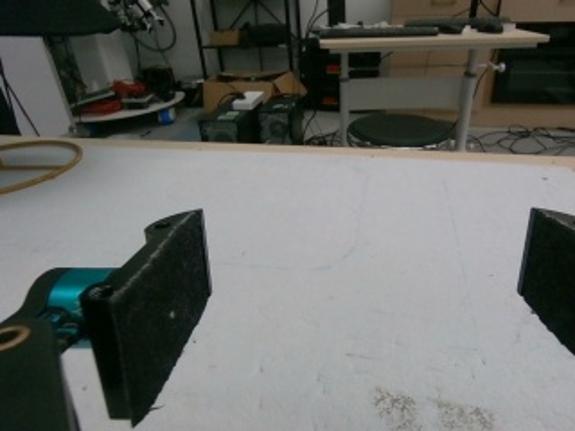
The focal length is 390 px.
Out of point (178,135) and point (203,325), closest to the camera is point (203,325).
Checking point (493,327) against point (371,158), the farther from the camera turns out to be point (371,158).
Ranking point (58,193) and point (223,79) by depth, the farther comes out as point (223,79).
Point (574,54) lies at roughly 217.0 cm from the camera.
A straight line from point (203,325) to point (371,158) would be 26.1 cm long.
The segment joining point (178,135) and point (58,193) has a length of 228.6 cm.
